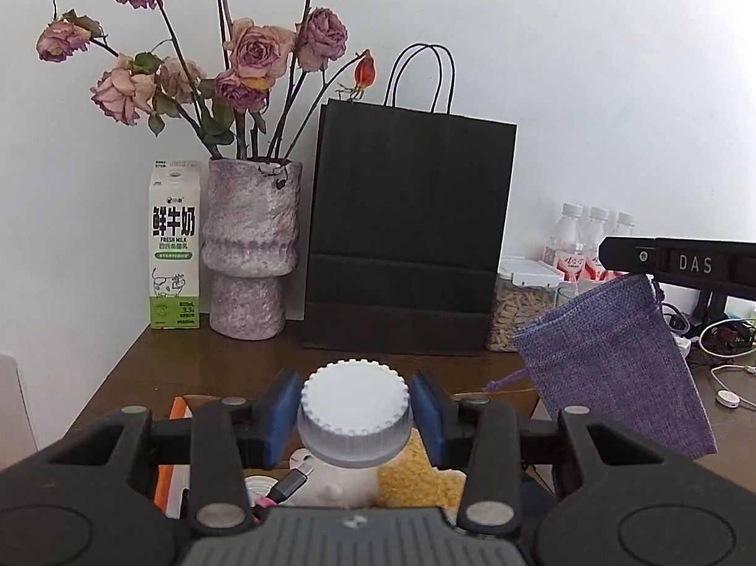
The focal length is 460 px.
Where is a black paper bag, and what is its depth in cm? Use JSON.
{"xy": [410, 232], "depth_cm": 59.5}
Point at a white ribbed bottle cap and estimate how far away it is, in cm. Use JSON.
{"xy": [355, 413], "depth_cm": 13.8}
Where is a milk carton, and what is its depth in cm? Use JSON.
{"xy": [175, 244], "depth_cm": 58.5}
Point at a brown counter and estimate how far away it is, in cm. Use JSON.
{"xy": [213, 355], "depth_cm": 56.1}
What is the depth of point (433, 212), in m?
0.591
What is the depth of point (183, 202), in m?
0.575
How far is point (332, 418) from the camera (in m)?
0.137
